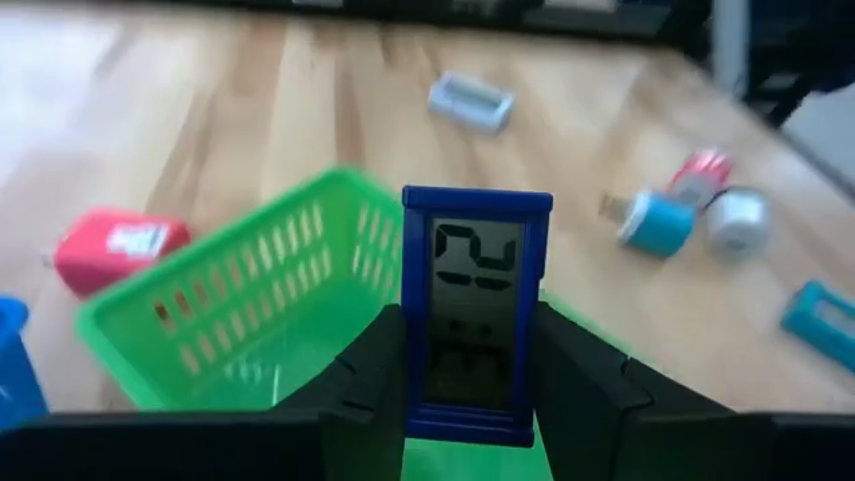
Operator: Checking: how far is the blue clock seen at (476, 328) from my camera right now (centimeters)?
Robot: 9.5 cm
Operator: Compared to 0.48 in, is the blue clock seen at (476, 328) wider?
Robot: Yes
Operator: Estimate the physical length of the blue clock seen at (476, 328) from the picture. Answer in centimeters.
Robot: 5.4 cm
